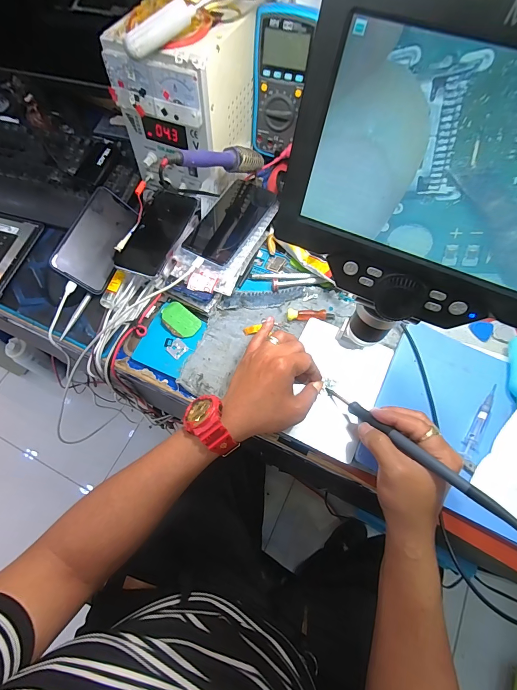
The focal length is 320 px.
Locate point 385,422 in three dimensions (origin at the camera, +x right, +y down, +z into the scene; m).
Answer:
(0.133, 0.085, 0.343)

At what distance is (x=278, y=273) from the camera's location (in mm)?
502

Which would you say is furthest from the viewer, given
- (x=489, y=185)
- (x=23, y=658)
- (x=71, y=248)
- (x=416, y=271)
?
(x=71, y=248)

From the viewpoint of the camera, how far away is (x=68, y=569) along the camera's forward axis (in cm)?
29.6

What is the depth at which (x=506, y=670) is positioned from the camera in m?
0.874

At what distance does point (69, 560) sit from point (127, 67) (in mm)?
573

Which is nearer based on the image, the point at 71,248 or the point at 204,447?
the point at 204,447

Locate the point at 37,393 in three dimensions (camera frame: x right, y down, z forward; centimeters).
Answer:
(-93.3, 21.1, 129.6)

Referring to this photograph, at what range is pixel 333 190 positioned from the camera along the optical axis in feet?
0.639

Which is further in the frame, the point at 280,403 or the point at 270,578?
the point at 270,578

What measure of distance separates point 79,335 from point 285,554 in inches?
37.04

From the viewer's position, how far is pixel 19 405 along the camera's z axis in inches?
50.33

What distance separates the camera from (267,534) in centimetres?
103.3

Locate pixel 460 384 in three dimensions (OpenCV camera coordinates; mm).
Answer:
(258, 53, 426)

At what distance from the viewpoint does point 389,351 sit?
1.440 ft

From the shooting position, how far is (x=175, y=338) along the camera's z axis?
45.5 centimetres

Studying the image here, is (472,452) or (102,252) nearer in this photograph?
(472,452)

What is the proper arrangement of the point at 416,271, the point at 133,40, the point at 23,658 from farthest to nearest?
the point at 133,40
the point at 23,658
the point at 416,271

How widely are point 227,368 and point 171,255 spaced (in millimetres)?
186

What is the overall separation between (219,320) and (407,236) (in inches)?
12.18

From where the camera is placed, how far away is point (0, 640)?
229 millimetres

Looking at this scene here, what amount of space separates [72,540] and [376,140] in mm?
413

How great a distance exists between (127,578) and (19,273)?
0.520 meters
